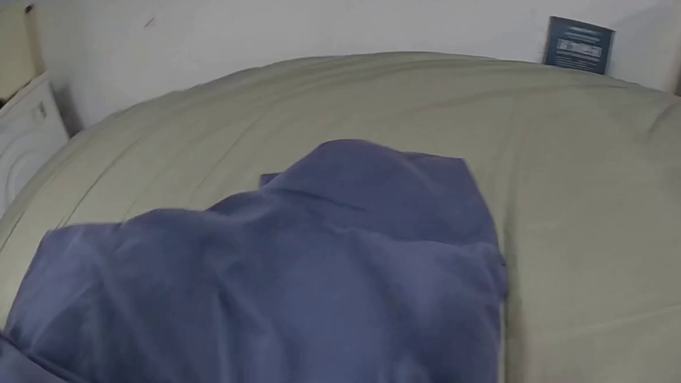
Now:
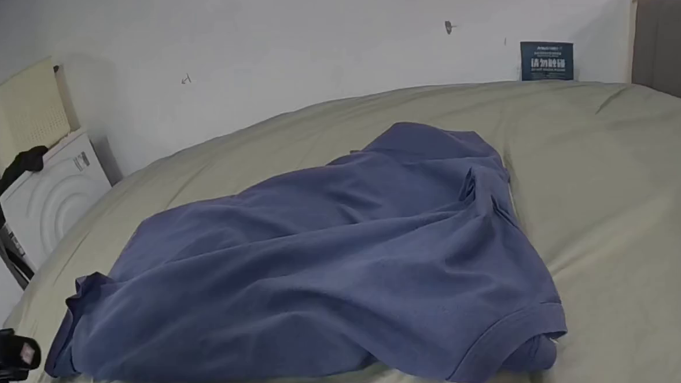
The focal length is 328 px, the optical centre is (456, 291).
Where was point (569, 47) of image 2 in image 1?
[610, 34]
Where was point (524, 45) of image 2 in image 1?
[554, 21]
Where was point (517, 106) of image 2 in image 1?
[535, 109]
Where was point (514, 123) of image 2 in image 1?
[528, 142]
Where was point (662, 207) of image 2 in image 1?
out of view
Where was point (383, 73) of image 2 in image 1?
[373, 30]
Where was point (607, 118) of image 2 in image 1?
[660, 158]
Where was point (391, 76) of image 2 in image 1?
[384, 35]
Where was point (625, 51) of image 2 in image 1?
[673, 55]
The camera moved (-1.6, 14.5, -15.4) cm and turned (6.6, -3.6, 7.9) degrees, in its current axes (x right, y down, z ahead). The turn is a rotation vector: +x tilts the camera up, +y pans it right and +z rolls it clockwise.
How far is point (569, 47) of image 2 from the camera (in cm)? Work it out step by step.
In image 1: (610, 34)
Lens distortion: too large to triangulate
Depth: about 83.3 cm
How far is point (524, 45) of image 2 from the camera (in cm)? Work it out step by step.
In image 1: (554, 21)
Lens distortion: too large to triangulate
Depth: about 83.9 cm
